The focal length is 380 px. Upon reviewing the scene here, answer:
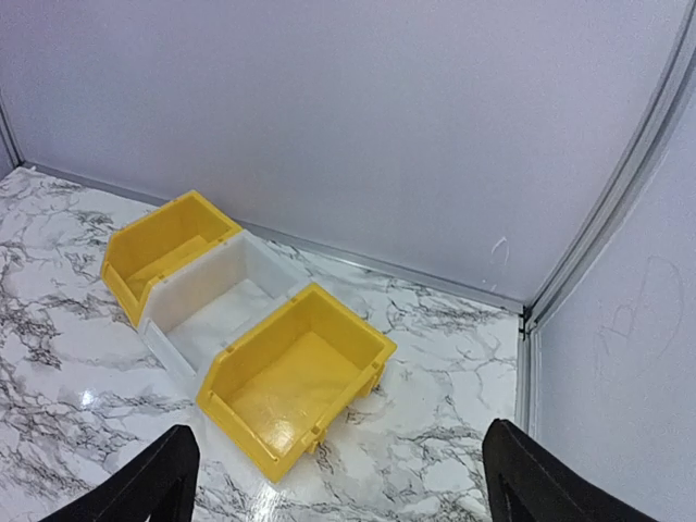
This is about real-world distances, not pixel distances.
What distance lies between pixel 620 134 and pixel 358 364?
410mm

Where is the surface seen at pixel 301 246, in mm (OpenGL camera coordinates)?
(-57, 19, -573)

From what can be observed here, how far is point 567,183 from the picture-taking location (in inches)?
15.54

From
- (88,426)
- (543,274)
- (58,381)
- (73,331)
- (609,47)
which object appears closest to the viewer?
(609,47)

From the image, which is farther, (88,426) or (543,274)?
(543,274)

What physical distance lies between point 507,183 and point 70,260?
647 mm

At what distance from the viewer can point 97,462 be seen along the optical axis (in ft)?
1.008

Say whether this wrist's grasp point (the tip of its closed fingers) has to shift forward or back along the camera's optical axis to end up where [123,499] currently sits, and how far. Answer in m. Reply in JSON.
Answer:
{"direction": "back", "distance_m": 0.036}

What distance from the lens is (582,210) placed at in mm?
410

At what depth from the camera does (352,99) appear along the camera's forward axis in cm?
41.3

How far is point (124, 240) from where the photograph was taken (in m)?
0.448

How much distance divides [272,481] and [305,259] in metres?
0.319

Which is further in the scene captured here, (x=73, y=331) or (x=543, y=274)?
(x=543, y=274)

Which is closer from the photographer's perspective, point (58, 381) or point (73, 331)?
point (58, 381)

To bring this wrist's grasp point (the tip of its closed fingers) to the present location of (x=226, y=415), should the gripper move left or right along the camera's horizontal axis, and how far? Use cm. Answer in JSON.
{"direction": "left", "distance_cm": 11.1}

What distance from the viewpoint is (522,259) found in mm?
491

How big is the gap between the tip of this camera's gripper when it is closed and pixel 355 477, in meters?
0.304

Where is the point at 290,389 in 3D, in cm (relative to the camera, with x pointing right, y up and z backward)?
(-5.4, -14.7, -40.3)

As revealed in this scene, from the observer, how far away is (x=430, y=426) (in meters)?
0.387

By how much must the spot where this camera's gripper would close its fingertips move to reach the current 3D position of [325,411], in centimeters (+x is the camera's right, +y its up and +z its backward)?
(-1.3, -8.4, -22.2)

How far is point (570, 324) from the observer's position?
17.17 inches

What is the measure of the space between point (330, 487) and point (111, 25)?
2.189ft

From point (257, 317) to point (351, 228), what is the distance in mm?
223

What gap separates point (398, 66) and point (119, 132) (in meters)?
0.480

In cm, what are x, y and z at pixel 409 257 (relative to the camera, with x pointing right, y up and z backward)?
(10.5, 0.2, -55.2)

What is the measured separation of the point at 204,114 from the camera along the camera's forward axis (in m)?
0.483

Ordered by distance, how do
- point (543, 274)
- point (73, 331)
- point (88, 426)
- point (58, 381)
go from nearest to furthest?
point (88, 426)
point (58, 381)
point (73, 331)
point (543, 274)
